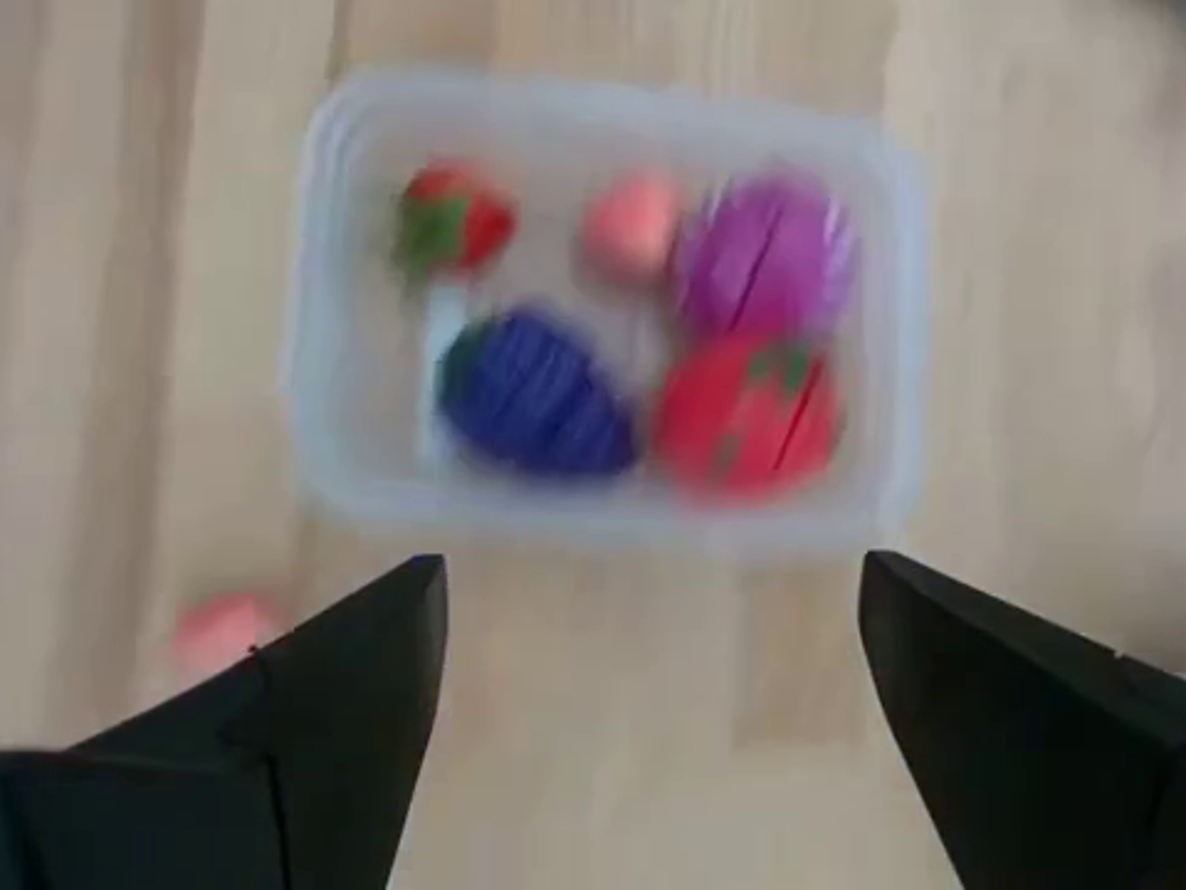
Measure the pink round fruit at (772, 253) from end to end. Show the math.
True span ≈ 5.2 cm
Edges: (675, 253), (856, 253)
Span in the image = 856 − 675 = 181 px
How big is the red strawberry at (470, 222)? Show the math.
True span ≈ 3.5 cm
Edges: (401, 222), (515, 222)
Span in the image = 515 − 401 = 114 px
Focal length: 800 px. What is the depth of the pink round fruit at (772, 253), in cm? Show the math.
Depth = focal length × true span ÷ span in the image = 800 × 5.2 ÷ 181 = 23.0 cm
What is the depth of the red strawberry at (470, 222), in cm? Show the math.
Depth = focal length × true span ÷ span in the image = 800 × 3.5 ÷ 114 = 24.6 cm
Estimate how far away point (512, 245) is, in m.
0.264
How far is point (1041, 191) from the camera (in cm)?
29.0
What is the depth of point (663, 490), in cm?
26.7
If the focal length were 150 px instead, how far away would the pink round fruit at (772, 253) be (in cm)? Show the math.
Depth = focal length × true span ÷ span in the image = 150 × 5.2 ÷ 181 = 4.3 cm
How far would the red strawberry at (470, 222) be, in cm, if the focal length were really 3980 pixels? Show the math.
Depth = focal length × true span ÷ span in the image = 3980 × 3.5 ÷ 114 = 122.2 cm
